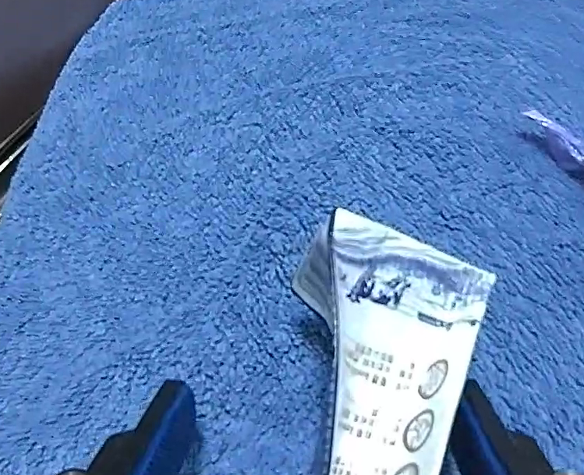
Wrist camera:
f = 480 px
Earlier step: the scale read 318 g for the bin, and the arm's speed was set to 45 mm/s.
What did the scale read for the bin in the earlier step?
318 g

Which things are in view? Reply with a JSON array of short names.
["white printed packet", "purple wrapper", "blue towel-like fabric", "gripper fingers"]

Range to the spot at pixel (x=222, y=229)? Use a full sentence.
The range from the camera to the spot at pixel (x=222, y=229) is 177 mm.

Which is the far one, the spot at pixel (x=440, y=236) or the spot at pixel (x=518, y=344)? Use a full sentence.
When the spot at pixel (x=440, y=236) and the spot at pixel (x=518, y=344) are compared by camera distance, the farther is the spot at pixel (x=440, y=236).

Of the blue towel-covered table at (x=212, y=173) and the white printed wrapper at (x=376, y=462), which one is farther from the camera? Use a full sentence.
Comparing how far the white printed wrapper at (x=376, y=462) and the blue towel-covered table at (x=212, y=173) are from the camera, the farther is the blue towel-covered table.

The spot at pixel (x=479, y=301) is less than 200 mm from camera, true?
Yes

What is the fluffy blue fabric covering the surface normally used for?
Towel-like fabric such as this is normally used for drying things or covering a surface.

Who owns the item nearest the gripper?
I can't tell from the photo who owns it.

